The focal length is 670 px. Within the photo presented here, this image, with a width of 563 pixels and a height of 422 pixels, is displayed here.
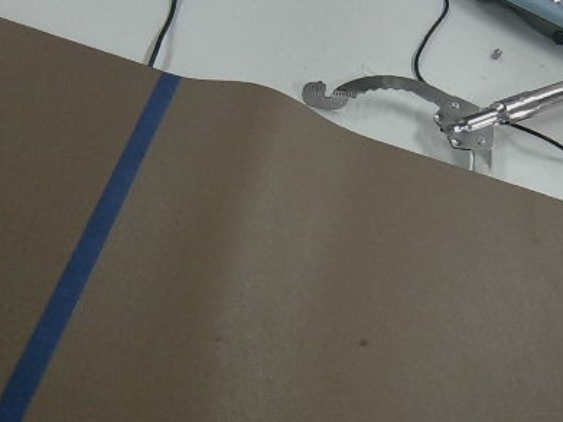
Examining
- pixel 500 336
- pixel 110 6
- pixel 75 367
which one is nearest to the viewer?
pixel 75 367

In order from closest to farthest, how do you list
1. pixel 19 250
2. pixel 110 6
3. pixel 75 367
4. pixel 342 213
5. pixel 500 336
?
pixel 75 367, pixel 19 250, pixel 500 336, pixel 342 213, pixel 110 6

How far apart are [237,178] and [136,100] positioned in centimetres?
6.4

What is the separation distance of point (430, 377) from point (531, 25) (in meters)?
0.460

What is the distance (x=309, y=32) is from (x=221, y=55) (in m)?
0.083

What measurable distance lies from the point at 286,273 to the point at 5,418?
12.0 centimetres

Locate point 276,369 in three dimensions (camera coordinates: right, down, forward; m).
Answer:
(-0.002, 0.063, 0.268)

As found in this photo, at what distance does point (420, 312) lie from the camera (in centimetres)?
29.6

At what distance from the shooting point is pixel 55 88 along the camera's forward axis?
1.070 ft

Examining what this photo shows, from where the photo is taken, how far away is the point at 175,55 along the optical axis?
1.663ft

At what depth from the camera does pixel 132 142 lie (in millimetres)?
317

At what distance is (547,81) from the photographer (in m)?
0.585

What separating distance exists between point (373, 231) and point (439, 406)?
8.6cm

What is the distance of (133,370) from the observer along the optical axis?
0.841 feet

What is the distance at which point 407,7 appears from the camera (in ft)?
1.975

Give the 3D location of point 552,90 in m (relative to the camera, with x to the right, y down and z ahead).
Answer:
(0.216, -0.096, 0.521)

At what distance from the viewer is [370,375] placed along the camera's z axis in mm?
274

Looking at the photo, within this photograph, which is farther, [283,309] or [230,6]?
[230,6]

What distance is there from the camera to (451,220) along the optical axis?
0.330 metres

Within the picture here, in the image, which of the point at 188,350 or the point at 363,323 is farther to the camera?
the point at 363,323

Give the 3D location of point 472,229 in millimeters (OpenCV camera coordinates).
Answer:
(96, 9, 330)

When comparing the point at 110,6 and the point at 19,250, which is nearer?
the point at 19,250

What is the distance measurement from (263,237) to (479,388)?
115 millimetres
